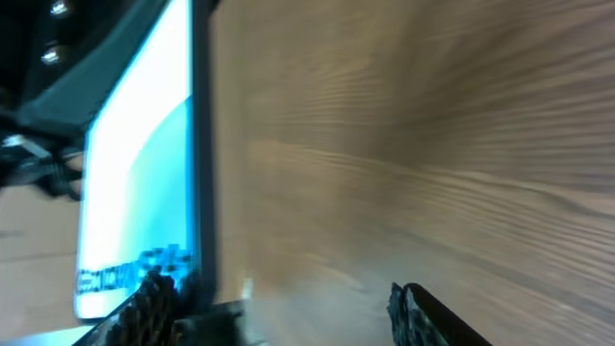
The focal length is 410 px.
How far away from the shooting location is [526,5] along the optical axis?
0.287 metres

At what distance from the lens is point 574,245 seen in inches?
10.86

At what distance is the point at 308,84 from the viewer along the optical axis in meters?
0.576

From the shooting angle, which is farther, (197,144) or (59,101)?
(59,101)

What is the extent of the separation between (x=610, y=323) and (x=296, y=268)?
0.449 metres

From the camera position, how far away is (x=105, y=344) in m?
0.064

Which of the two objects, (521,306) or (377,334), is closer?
(521,306)

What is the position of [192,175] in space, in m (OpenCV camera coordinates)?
(-0.029, 0.001, 0.103)

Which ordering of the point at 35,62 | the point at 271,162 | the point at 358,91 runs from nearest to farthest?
the point at 35,62, the point at 358,91, the point at 271,162

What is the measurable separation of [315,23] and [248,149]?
0.326 m

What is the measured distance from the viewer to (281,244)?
27.52 inches

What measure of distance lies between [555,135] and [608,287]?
0.101 m

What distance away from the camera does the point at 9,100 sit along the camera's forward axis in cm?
14.0

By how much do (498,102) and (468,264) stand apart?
139 millimetres

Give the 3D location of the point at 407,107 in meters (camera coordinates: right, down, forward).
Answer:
(0.099, -0.065, 0.402)

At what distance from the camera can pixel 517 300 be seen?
1.039 ft

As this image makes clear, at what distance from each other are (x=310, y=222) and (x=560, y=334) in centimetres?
35.6

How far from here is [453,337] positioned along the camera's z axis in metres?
0.069

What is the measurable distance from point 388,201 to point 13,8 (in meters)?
0.367

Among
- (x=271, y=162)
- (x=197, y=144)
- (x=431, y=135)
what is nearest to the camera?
(x=197, y=144)

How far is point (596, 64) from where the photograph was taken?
9.92 inches

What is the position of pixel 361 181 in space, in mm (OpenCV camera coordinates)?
(63, 10, 482)

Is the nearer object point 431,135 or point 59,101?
point 59,101
